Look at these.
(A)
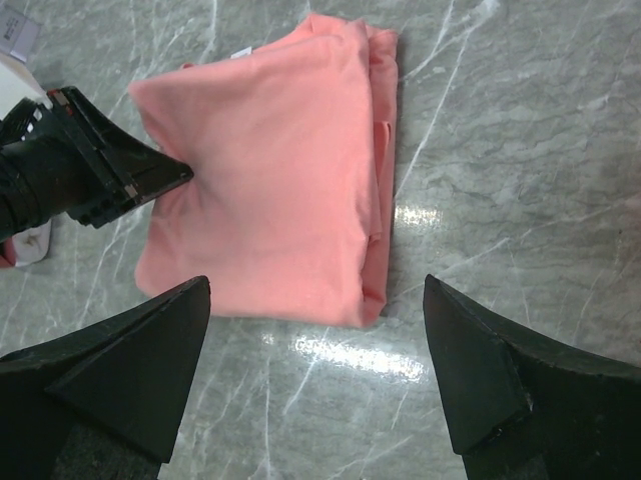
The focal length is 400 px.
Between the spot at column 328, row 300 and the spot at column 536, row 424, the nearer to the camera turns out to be the spot at column 536, row 424.
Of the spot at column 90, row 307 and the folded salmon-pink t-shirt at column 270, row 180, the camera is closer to the folded salmon-pink t-shirt at column 270, row 180.
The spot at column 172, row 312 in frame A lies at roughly 11.4 cm from the camera.
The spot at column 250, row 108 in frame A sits 33.4 cm from the camera.
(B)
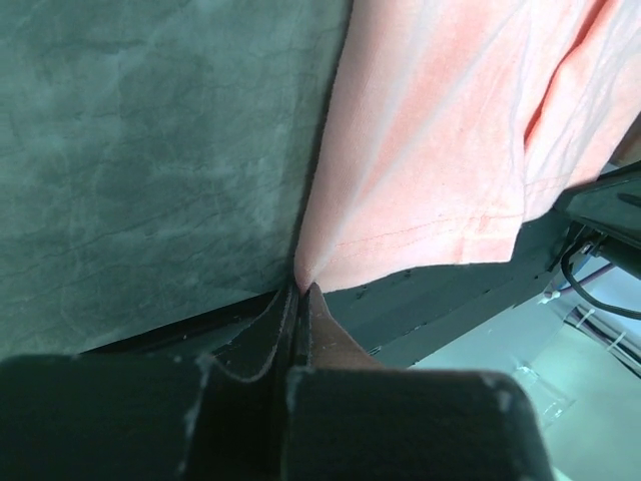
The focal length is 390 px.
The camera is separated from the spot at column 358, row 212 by 13.8 cm.
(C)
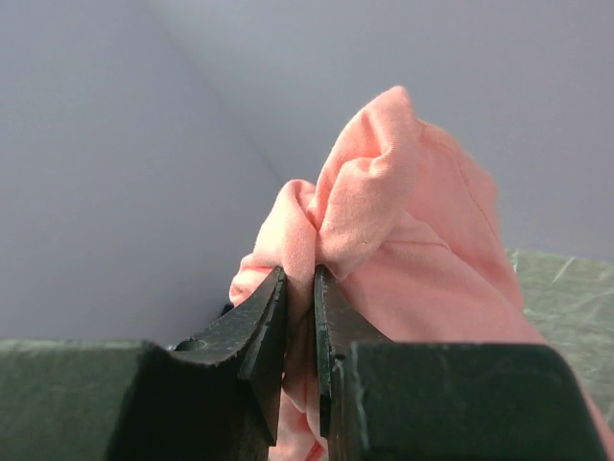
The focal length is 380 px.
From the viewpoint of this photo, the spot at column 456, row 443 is 2.9 cm away.
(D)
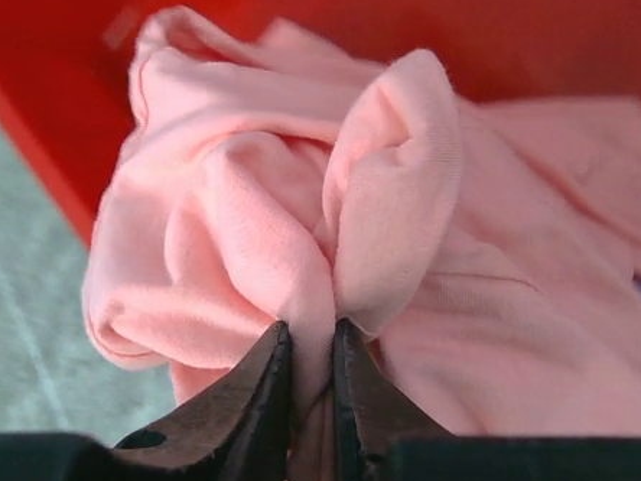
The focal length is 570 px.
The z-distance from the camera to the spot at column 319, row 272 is 13.3 cm.
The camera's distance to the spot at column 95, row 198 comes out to 26.1 cm.
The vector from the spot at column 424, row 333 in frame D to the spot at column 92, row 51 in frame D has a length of 26.6 cm.
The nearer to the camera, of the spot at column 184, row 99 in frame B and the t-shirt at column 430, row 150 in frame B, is the spot at column 184, row 99 in frame B.
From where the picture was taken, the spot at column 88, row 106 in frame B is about 7.5 cm away.
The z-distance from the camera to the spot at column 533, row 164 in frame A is 25.8 cm.
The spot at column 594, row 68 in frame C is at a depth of 42.2 cm.
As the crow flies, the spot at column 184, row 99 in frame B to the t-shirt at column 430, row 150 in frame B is 9.0 cm.
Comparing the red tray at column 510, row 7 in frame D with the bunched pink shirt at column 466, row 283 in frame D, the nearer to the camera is the bunched pink shirt.
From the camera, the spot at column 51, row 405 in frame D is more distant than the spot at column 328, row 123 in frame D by 21.6 cm.
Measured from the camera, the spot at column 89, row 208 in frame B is 8.7 cm away.
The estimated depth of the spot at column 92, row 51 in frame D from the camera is 32.6 cm.
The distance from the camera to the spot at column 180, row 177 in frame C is 82.1 cm.
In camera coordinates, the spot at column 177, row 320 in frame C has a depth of 86.1 cm.
